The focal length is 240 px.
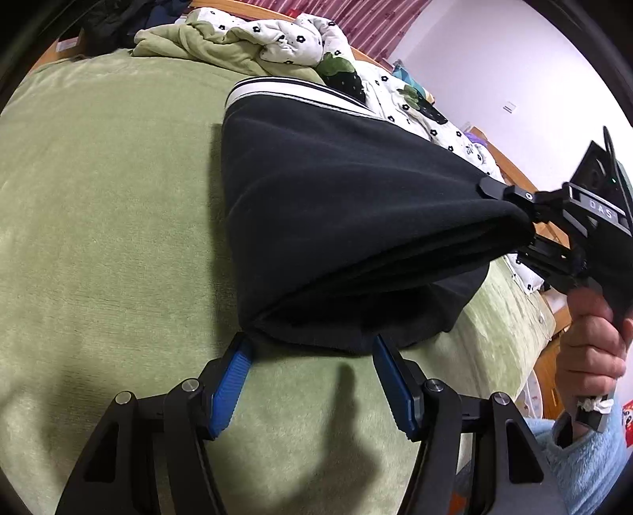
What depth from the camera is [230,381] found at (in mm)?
83

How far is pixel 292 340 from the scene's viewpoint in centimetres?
11.8

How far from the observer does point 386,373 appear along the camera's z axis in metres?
0.094

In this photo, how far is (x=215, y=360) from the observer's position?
3.48 inches

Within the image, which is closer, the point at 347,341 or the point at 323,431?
the point at 323,431

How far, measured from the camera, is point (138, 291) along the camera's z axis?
0.097 meters

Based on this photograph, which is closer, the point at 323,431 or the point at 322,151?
the point at 323,431

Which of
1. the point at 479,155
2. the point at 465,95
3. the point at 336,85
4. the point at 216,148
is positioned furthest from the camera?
the point at 465,95

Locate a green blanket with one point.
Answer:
[99,222]

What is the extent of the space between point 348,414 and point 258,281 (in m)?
0.085

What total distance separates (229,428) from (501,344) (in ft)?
1.262

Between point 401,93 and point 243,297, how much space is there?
90.8 cm

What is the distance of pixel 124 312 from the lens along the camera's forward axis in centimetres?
8.7

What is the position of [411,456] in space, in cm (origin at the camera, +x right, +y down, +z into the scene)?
(6.2, 11.5, 11.4)

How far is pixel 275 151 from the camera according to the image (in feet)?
0.429

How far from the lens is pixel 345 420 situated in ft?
0.371

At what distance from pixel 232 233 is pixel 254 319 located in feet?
0.158

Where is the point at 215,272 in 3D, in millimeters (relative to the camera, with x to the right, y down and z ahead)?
(-54, -2, 128)
